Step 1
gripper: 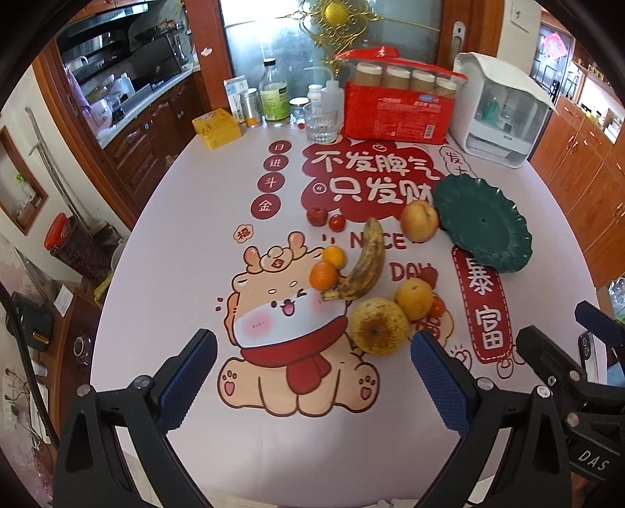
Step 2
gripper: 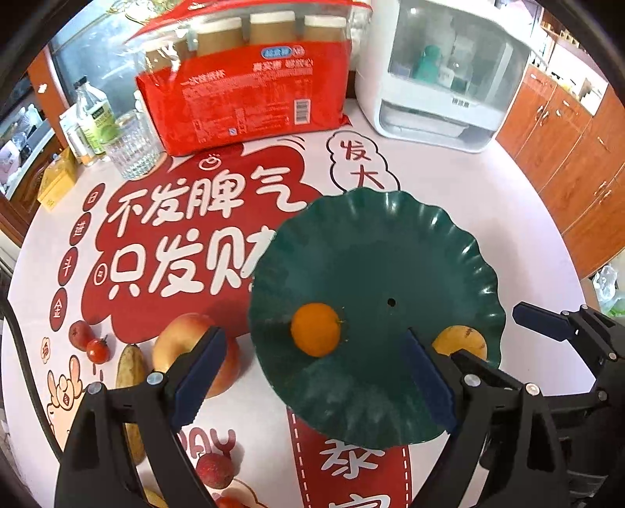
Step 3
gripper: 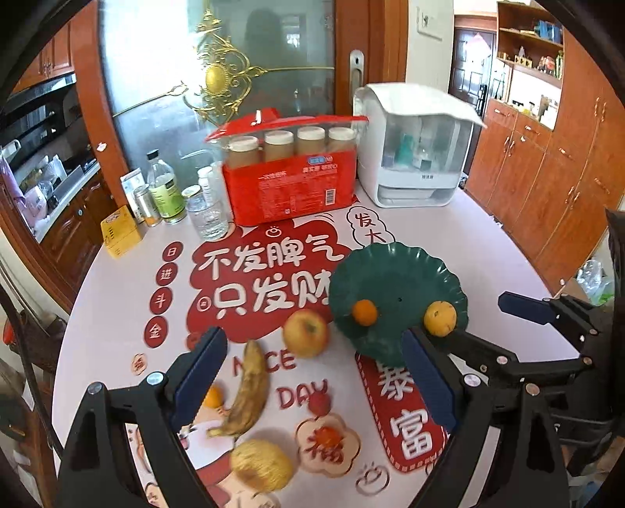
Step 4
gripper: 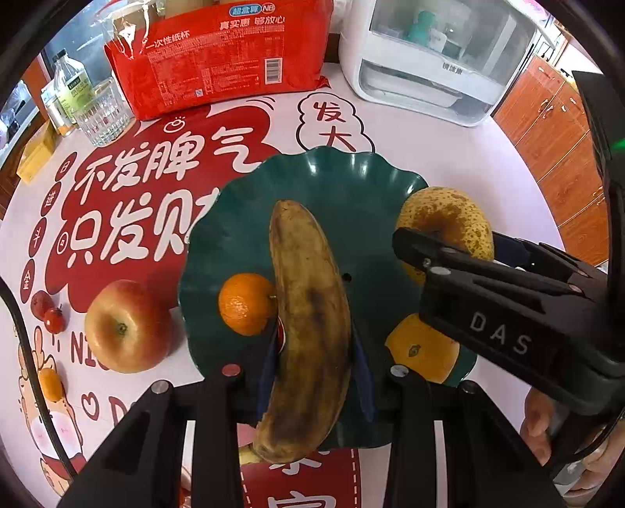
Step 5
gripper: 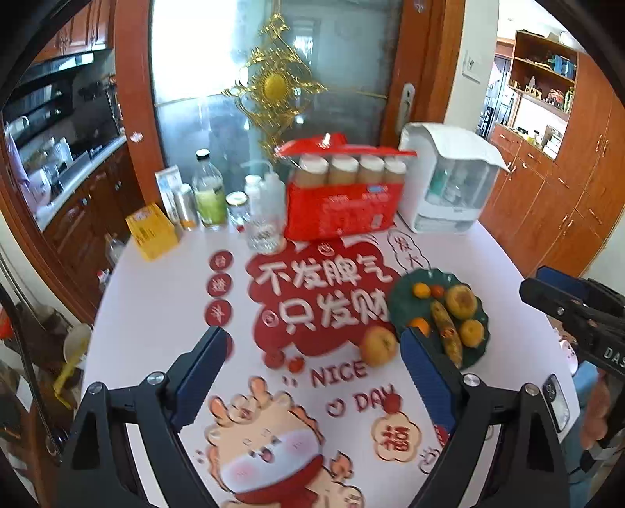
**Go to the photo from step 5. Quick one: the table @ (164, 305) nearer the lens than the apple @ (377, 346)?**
no

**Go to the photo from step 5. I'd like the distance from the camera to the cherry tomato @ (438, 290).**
45.8 cm

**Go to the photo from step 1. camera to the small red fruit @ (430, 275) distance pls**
30.8 cm

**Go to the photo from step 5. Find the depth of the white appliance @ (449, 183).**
51.8 cm

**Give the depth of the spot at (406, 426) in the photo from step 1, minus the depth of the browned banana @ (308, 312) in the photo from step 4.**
13.6 cm

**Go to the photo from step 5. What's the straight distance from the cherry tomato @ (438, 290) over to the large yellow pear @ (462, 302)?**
6.3 cm

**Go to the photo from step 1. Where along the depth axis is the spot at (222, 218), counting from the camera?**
41.5 cm

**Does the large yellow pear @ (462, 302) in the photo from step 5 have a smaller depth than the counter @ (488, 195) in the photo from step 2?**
no

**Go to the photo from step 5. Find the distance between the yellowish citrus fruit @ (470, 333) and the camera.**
36.5 cm

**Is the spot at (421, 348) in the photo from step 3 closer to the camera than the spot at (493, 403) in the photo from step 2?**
no

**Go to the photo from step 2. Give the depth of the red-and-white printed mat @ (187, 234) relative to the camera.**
24.1 cm

